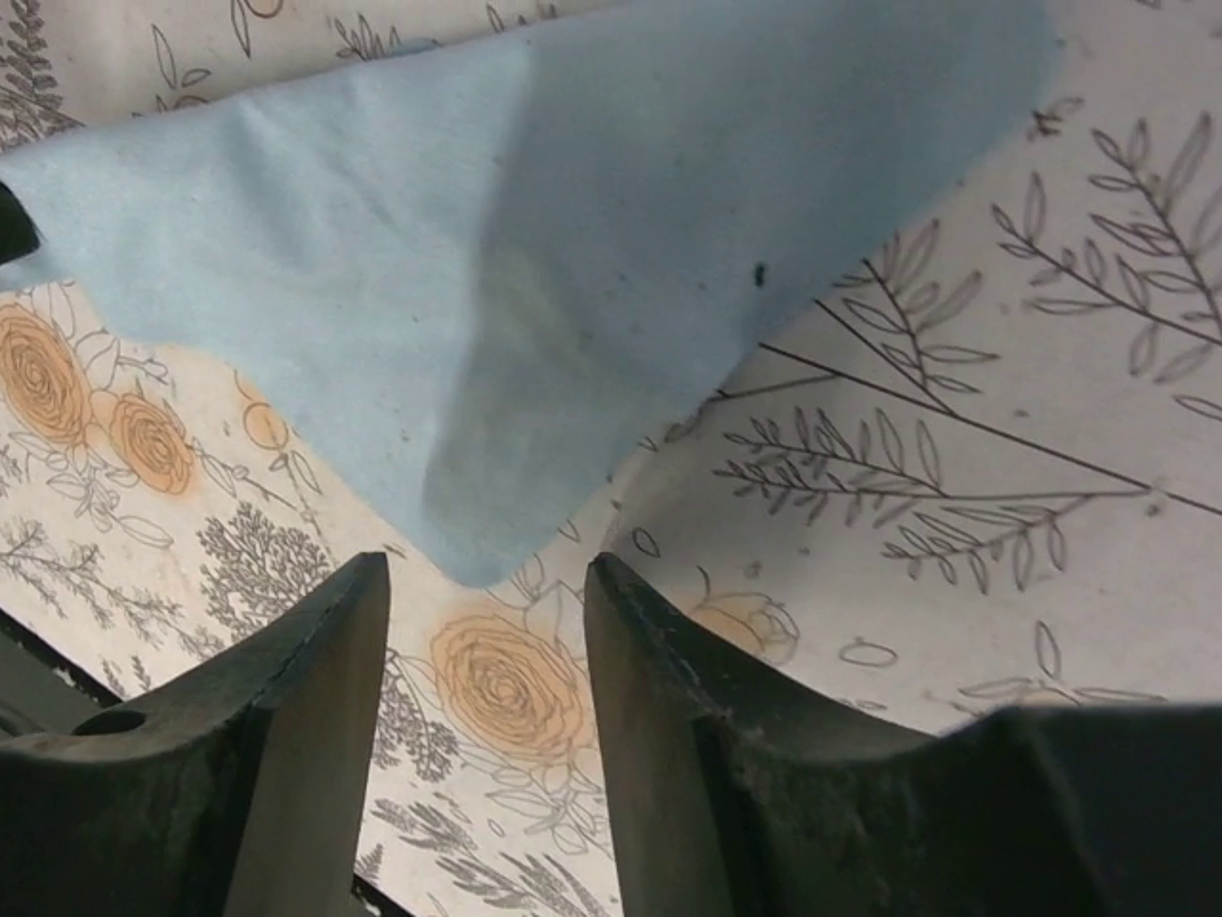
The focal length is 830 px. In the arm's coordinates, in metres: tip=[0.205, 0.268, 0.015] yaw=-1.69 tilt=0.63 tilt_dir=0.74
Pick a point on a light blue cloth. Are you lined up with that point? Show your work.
Light blue cloth: at (461, 234)
Going straight down, the gripper lands at: (512, 542)
Error right in the image ≈ -0.007 m
Error up in the image ≈ 0.058 m
Image right, in the arm's axes = (cos(yaw), sin(yaw)) = (cos(-1.69), sin(-1.69)) = (-0.119, -0.993)
Image up, in the arm's axes = (-sin(yaw), cos(yaw)) = (0.993, -0.119)
Move = error right × image right + error up × image up = -0.007 × (-0.119, -0.993) + 0.058 × (0.993, -0.119) = (0.058, 0.000) m
New position = tip + move = (0.205, 0.268) + (0.058, 0.000) = (0.263, 0.268) m
Distance to move = √(0.058² + 0.000²) = 0.058 m
Lined up (within 0.02 m)? 0.058 ≥ 0.02, so no
